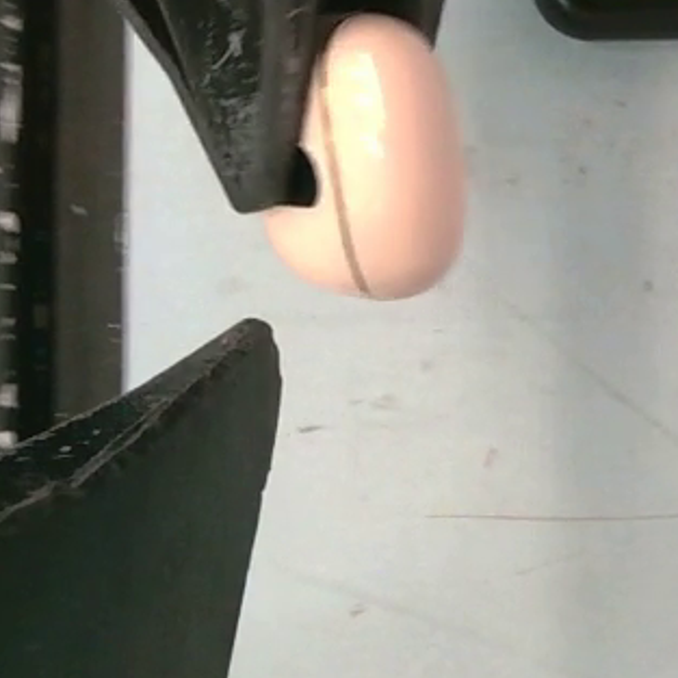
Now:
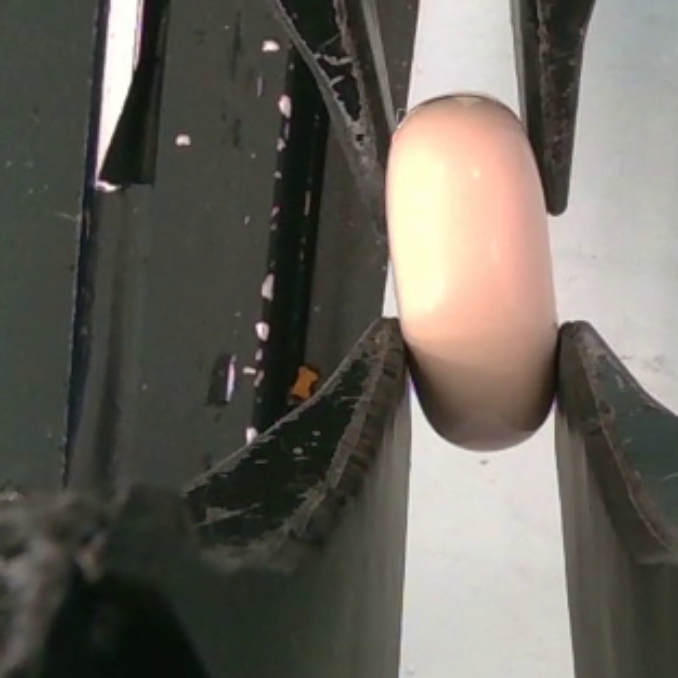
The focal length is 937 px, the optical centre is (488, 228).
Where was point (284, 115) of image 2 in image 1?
[10, 231]
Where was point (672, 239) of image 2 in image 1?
hidden
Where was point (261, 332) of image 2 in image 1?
[4, 442]
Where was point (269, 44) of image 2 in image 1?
out of view
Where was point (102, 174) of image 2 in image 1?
out of view
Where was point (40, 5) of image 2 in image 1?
out of view
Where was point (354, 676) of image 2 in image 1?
on the gripper
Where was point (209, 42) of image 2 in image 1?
out of view
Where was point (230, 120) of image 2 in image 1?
out of view
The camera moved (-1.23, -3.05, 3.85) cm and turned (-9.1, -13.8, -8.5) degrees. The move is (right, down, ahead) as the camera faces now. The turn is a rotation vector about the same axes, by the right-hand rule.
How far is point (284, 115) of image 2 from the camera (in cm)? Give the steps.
In image 1: (10, 231)
Lens distortion: small
Corrected for the turn = (10, 231) rotated by (9.1, 13.8, 8.5) degrees = (277, 37)
Disparity in y = 37 - 115 = -78 px
Pixels from centre = 37 - 228 = -191 px
Depth = (focal length · move down - pixels from centre · move ahead) / disparity = (937 · (-3.05) - (-191) · 3.85) / (-78) = (-2857.85 - (-735.35)) / (-78) = -2122.5 / (-78) = 27.2 cm
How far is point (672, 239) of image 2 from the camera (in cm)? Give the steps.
In image 1: hidden, so can't triangulate
Depth ≈ 25.9 cm
